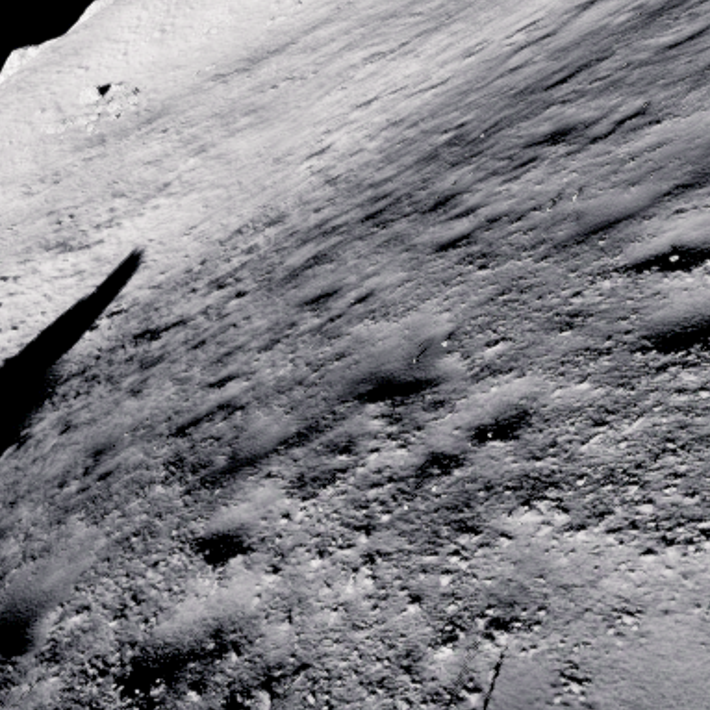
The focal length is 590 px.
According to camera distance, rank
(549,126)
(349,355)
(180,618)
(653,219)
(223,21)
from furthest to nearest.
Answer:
(223,21) > (549,126) > (349,355) > (653,219) > (180,618)

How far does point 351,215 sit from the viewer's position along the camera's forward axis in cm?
1278

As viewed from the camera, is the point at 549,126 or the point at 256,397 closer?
the point at 256,397

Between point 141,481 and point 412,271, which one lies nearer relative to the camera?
point 141,481

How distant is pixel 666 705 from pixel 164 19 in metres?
75.4

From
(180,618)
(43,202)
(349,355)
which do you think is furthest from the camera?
(43,202)

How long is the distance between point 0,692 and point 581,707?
178 inches

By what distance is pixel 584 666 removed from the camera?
7.92ft

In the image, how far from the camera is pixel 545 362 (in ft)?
14.2

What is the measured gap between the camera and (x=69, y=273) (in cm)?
3298

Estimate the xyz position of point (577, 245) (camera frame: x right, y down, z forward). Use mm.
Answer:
(2066, -998, 5621)

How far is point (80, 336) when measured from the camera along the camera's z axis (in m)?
24.5

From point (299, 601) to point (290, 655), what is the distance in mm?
370

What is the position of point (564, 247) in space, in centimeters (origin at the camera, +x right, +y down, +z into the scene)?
(199, -100, 574)

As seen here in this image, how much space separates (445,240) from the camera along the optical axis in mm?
7915

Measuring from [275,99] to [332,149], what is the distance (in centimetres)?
1617

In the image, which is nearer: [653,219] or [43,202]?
[653,219]

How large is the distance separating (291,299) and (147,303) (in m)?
13.8

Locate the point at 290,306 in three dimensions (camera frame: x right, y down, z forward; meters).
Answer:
(-1.06, -0.75, 9.68)

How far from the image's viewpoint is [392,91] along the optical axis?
2357cm

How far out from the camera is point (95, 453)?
9.27 meters

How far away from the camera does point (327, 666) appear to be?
3.10 metres

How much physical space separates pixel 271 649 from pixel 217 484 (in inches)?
91.8
